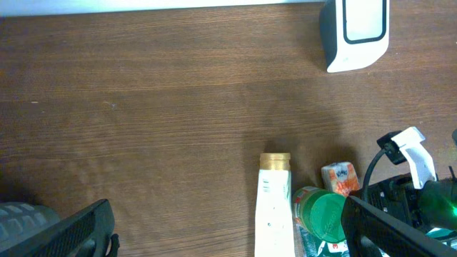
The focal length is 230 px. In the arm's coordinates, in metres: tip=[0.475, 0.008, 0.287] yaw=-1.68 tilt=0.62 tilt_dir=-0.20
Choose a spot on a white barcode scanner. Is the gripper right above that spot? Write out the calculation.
White barcode scanner: pixel (353, 18)
Where the gripper would land: (216, 177)
Error right in the picture ≈ 0.206 m
Error up in the picture ≈ 0.246 m
Picture right, in the arm's axes = (cos(yaw), sin(yaw)) = (cos(-1.68), sin(-1.68)) = (-0.109, -0.994)
Picture up, in the arm's axes = (-sin(yaw), cos(yaw)) = (0.994, -0.109)
Move = error right * picture right + error up * picture up = 0.206 * (-0.109, -0.994) + 0.246 * (0.994, -0.109) = (0.222, -0.232) m
Goal = tip + move = (0.475, 0.008) + (0.222, -0.232) = (0.697, -0.224) m
Length of the move = sqrt(0.222^2 + (-0.232)^2) = 0.321 m
Lined up (within 0.02 m)? 0.321 >= 0.02, so no
